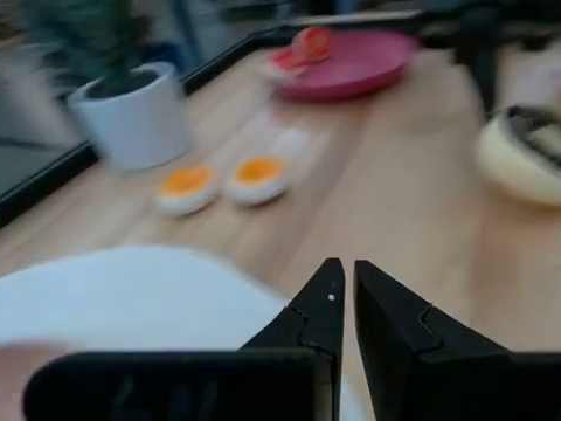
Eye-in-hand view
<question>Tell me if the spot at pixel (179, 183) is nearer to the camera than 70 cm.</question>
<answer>yes</answer>
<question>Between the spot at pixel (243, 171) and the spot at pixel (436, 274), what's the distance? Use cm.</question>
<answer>17.0</answer>
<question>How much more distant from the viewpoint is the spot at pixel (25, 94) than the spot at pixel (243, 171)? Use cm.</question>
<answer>319.1</answer>
